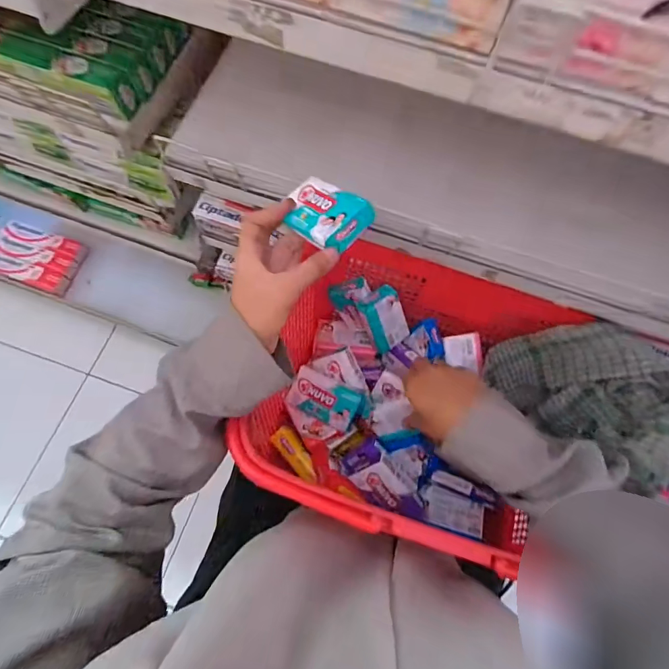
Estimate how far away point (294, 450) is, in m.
0.468
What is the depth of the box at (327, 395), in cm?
47.8
